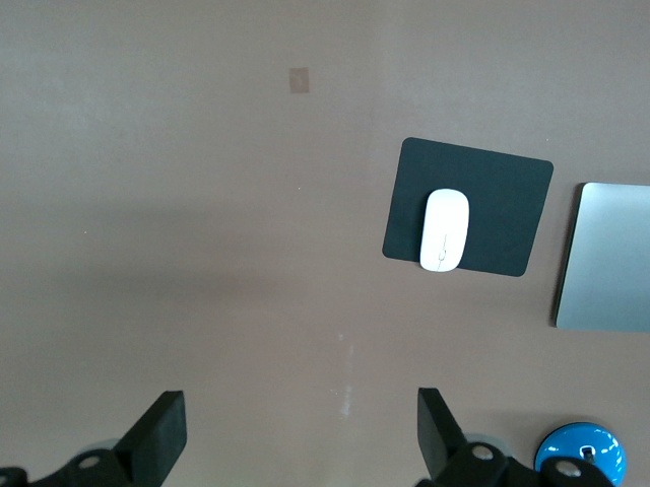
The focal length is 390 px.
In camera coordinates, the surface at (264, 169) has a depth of 51.1 cm.
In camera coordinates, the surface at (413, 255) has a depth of 54.3 cm.
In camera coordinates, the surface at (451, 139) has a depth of 50.9 cm.
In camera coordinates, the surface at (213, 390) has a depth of 58.1 cm.
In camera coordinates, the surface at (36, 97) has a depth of 48.2 cm.
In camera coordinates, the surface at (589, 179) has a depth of 52.5 cm.
